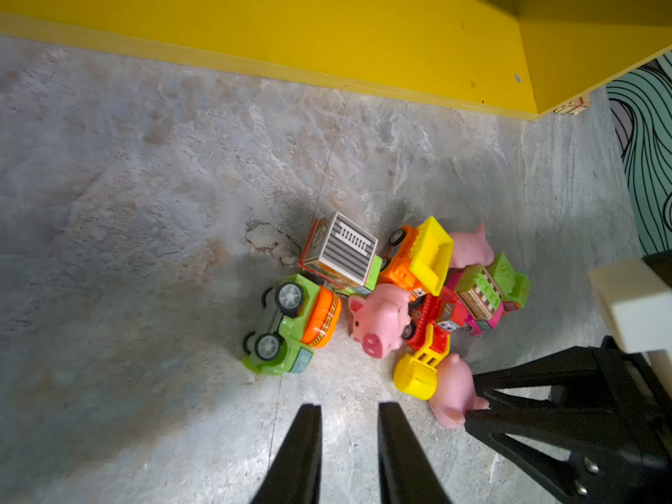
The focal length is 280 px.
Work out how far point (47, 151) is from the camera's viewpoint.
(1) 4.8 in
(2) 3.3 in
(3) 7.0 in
(1) 4.8 in
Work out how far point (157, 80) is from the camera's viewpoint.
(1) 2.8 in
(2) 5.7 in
(2) 5.7 in
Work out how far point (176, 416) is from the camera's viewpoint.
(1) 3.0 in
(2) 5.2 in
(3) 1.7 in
(2) 5.2 in
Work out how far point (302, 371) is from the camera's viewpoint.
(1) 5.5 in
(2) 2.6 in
(1) 5.5 in
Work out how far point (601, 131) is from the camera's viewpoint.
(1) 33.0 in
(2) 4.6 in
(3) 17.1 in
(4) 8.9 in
(3) 17.1 in
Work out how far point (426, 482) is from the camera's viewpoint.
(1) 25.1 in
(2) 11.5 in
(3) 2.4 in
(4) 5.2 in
(3) 2.4 in
